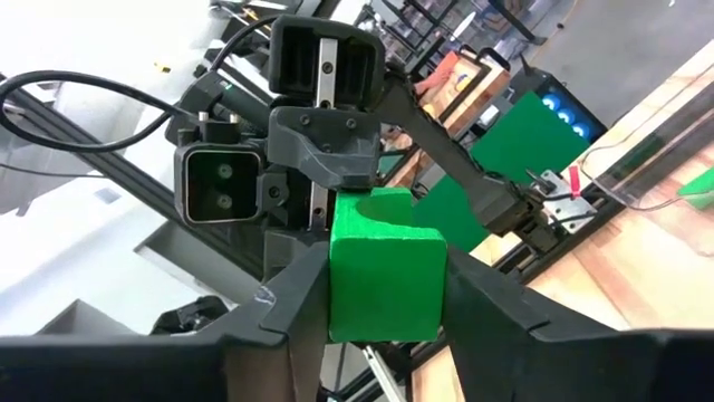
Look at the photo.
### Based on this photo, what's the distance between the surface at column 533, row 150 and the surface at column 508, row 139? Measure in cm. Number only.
10.9

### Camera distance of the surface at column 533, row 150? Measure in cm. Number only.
141.1

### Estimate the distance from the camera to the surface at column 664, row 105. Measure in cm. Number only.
58.4

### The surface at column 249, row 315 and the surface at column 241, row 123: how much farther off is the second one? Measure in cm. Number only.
19.6

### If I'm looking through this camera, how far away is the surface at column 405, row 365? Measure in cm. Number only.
70.2

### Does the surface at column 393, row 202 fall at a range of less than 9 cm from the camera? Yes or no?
No.

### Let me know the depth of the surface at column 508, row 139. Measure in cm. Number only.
141.6

